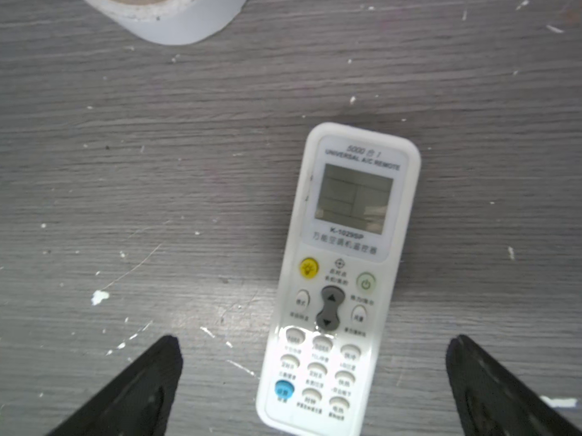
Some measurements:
> If the image is rotated 180 degrees, which side of the white tape roll does the remote control end up on: right or left?
left
> Suppose a fan blew on the white tape roll from the side that faces away from the centre of the picture. Which way would it get pushed, right or left?
right
